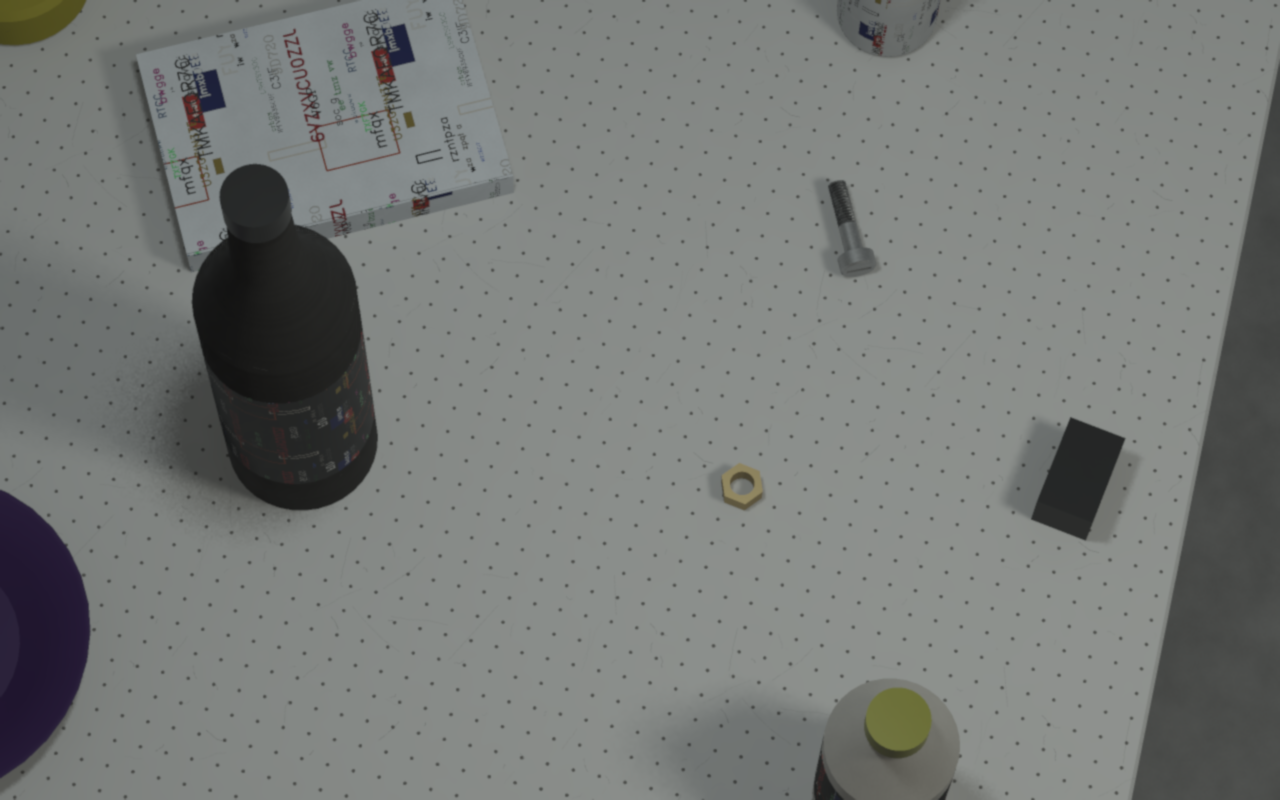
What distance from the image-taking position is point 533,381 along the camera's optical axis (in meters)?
1.92

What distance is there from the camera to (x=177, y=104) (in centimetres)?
194.4

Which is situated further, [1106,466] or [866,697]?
[1106,466]

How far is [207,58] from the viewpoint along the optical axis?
195.4 centimetres

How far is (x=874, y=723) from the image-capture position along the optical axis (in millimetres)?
1712

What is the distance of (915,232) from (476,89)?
239mm

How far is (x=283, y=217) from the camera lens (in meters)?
1.62

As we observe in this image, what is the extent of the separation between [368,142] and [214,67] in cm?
9.1

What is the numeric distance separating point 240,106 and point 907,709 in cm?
49.5

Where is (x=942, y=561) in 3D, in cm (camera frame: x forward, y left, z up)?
(188.4, -15.1, -8.1)

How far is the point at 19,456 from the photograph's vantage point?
189.7cm

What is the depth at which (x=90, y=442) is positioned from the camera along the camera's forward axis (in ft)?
6.24

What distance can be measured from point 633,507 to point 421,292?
0.16m

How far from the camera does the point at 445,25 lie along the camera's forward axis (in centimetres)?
196.3

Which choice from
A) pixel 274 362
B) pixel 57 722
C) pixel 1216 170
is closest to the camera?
pixel 274 362

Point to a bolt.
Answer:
[849,234]

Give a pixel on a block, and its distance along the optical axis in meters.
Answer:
(1077, 478), 1.871 meters

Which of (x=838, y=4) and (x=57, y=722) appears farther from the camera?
(x=838, y=4)

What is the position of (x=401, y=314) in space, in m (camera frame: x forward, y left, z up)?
(1.928, 0.122, 0.044)
